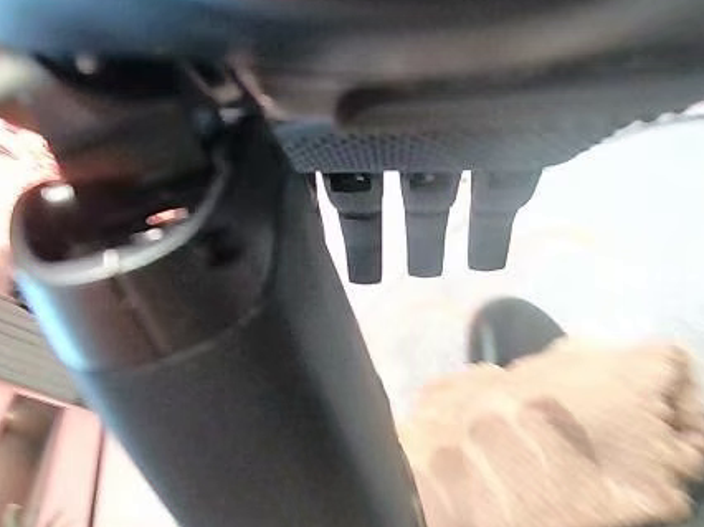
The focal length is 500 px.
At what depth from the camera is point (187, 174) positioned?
0.063 metres

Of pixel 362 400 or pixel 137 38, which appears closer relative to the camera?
pixel 137 38

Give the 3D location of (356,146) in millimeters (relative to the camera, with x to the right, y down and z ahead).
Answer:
(1, -17, 75)

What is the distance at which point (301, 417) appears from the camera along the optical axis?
71mm

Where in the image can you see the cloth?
[559, 440]

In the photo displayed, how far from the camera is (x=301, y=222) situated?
69 millimetres

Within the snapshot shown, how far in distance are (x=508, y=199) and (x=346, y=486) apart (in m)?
0.081

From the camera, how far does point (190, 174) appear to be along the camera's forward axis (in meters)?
0.063

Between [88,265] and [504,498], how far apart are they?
24.9 cm

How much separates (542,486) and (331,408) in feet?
0.698

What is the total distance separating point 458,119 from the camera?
6.5 centimetres

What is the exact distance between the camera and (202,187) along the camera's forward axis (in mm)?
63

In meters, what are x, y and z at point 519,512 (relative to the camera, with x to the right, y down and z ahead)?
(0.087, 0.130, 0.244)

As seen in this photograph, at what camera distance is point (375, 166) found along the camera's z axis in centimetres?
8.2

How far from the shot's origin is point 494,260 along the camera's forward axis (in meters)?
0.145

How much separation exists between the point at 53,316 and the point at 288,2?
1.76 inches

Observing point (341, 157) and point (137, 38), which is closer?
point (137, 38)
